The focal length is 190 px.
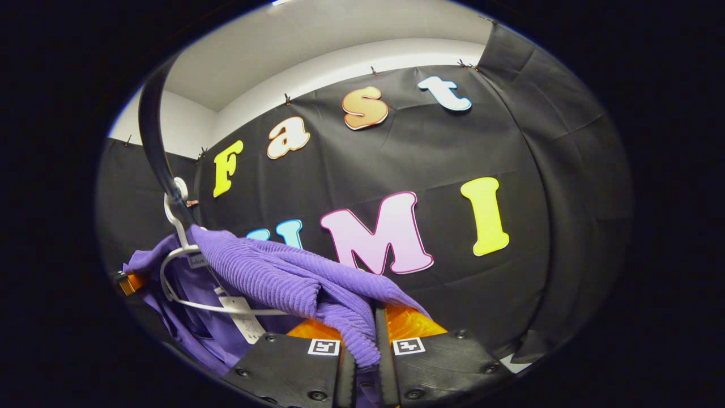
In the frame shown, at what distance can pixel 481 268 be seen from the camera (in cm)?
46.7

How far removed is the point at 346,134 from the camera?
0.660m

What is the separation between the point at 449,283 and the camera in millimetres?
484

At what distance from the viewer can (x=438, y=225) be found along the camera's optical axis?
520 millimetres

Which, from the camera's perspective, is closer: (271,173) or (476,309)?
(476,309)

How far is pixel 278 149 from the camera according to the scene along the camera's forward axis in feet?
2.349

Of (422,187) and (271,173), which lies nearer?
(422,187)

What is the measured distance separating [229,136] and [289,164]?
636 mm

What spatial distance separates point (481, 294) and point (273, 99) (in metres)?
2.055

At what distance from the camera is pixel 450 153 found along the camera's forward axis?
0.552 m

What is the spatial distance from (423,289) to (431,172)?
43.2 centimetres

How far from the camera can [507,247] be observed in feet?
1.488

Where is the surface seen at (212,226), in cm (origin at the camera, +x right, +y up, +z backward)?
(-83.9, -11.1, -73.3)

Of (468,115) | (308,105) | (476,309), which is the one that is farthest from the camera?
(308,105)

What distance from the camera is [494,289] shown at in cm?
44.2

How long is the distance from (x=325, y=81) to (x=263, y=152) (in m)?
0.587

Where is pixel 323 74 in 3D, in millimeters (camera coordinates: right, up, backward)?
(-357, 1351, -1142)
